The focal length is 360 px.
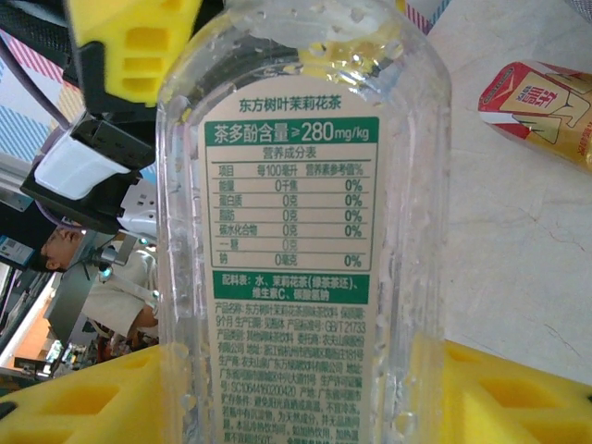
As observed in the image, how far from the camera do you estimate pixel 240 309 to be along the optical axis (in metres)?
0.074

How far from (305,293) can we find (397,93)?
4.3cm

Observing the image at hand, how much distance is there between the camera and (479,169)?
1.344 feet

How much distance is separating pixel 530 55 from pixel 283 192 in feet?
1.555

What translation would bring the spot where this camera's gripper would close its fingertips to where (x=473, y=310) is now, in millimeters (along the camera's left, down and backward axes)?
(-173, 49, -255)

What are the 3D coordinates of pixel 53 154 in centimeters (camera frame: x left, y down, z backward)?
(23.2, -6.8, -35.1)

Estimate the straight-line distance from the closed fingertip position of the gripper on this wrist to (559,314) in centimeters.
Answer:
28.3

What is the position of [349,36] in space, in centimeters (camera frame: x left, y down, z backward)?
(-1.2, -3.8, -7.3)

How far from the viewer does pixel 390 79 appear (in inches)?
2.76

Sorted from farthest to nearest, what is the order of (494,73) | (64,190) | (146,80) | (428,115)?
(494,73)
(64,190)
(146,80)
(428,115)

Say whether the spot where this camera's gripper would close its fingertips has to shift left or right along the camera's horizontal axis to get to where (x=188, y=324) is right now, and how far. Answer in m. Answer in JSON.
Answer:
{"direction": "left", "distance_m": 0.023}

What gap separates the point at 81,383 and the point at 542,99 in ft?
1.173

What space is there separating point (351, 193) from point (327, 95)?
19mm

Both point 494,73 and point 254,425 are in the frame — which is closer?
point 254,425

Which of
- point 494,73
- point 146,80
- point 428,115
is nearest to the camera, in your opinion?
point 428,115

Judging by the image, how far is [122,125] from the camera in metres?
0.242

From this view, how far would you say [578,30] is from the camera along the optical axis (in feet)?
1.215

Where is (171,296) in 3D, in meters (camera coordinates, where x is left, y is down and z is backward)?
(0.025, 0.015, -0.077)

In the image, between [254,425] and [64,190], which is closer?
[254,425]

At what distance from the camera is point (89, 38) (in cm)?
8.4

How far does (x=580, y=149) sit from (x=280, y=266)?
11.47 inches

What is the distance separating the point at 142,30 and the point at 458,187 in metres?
0.414

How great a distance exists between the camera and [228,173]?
7.2 cm

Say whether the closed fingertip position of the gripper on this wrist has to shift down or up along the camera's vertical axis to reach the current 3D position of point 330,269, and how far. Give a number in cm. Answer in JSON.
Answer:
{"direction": "up", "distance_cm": 2.6}

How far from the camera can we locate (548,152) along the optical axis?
296 mm

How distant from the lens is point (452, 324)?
0.361 meters
